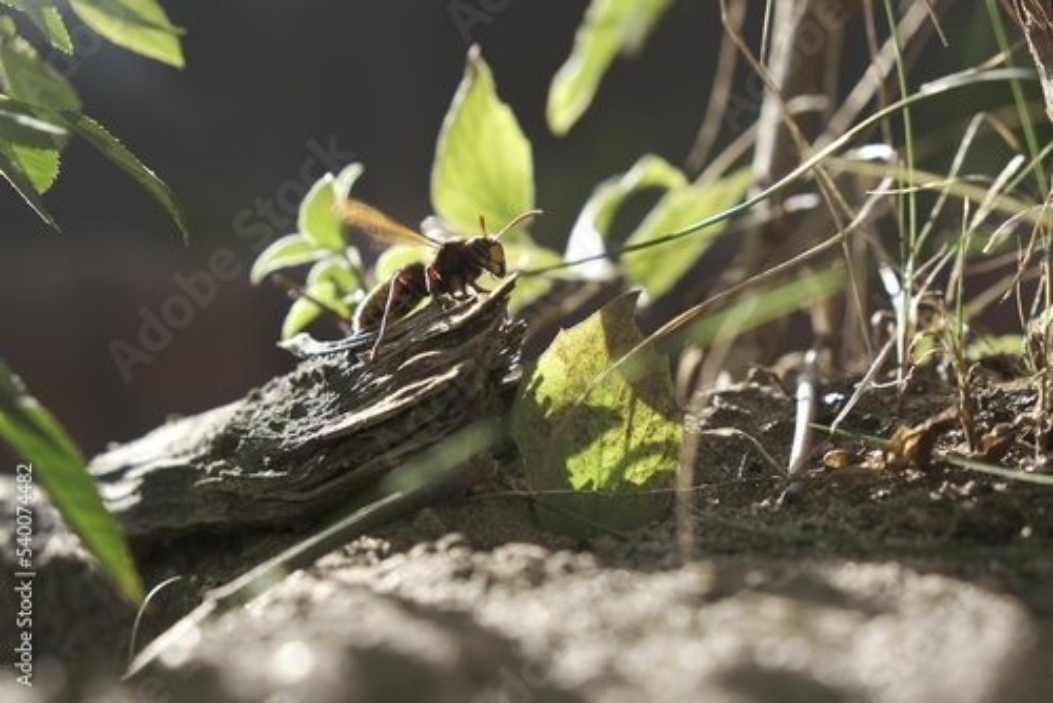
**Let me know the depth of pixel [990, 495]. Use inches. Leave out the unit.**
9.9

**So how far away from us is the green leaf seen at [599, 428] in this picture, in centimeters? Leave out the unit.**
27.2

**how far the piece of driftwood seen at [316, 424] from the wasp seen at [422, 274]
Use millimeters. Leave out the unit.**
39

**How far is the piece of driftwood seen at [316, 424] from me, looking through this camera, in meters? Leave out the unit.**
0.276

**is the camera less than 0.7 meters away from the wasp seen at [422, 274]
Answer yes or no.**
yes

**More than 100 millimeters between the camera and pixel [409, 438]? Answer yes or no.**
yes

